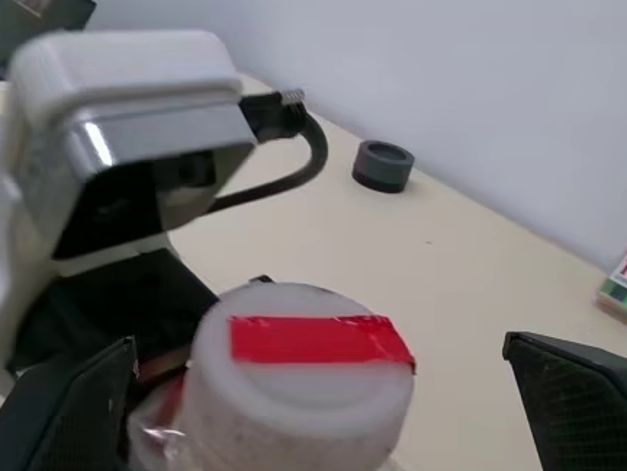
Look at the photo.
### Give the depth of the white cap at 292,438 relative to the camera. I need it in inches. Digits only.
3.4

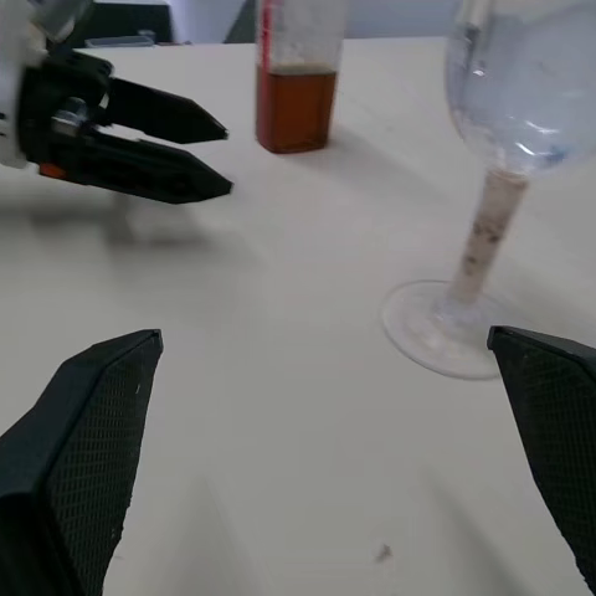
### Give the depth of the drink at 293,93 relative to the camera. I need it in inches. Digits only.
14.5

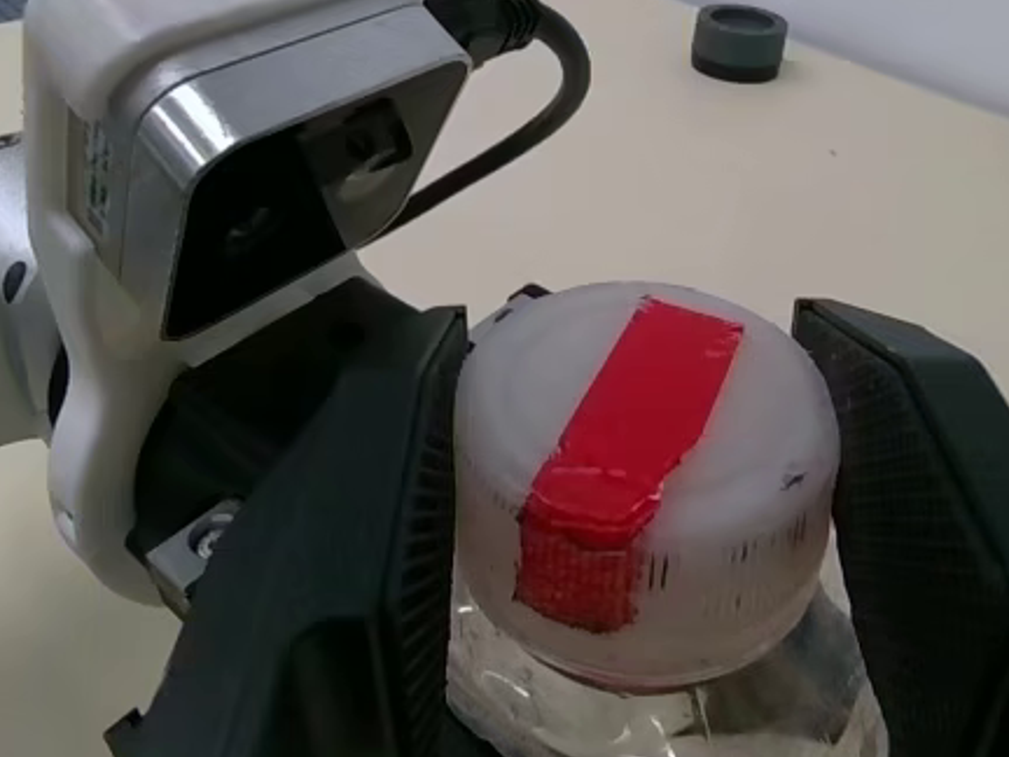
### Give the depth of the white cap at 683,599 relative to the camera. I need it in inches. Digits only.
3.1

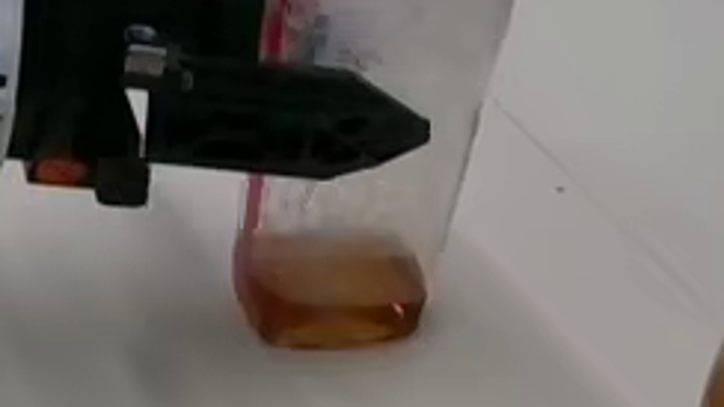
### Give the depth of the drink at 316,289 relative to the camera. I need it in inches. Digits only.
14.1

